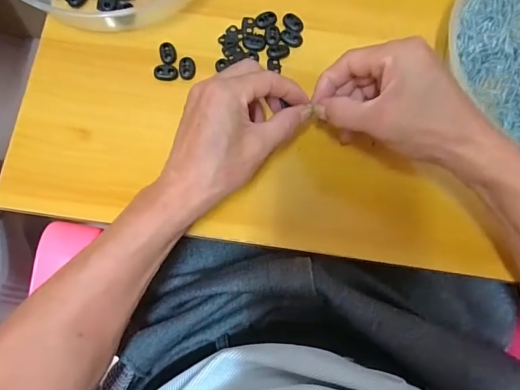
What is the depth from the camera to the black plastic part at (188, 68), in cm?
37.8
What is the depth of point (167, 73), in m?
0.375
